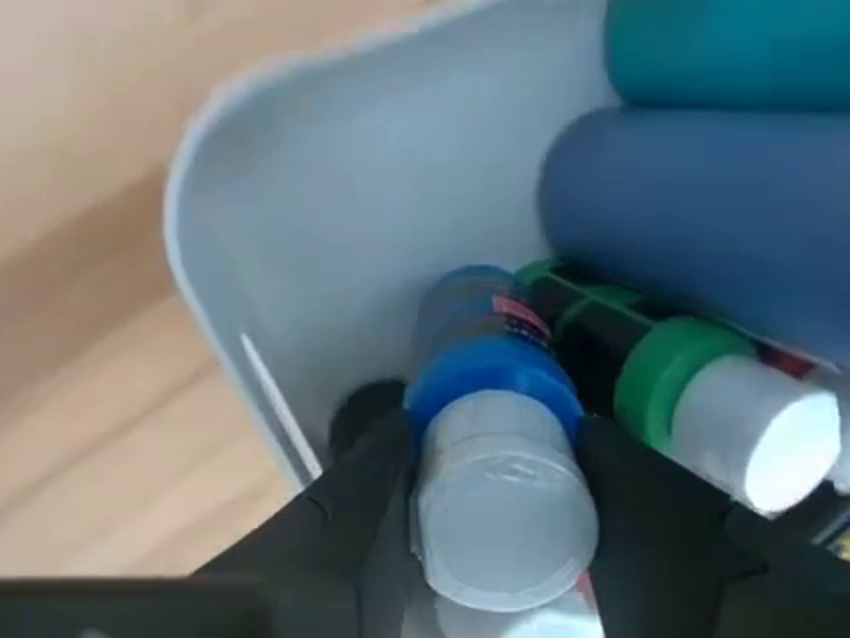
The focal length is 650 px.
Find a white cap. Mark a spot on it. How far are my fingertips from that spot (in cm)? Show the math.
Where the fingertips would meet: pixel (507, 473), depth ≈ 10.9 cm
White cap: pixel (755, 421), depth ≈ 12.3 cm
Forward = object depth - fingertip depth = 12.3 - 10.9 = 1.4 cm
Right of the fingertips ≈ 4.9 cm
Down from the fingertips ≈ -0.7 cm
Total distance = sqrt(forward^2 + right^2 + down^2) = sqrt(1.4^2 + 4.9^2 + (-0.7)^2) = 5.1 cm
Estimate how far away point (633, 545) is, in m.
0.079
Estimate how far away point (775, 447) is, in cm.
12.4
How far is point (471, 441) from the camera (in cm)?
8.8
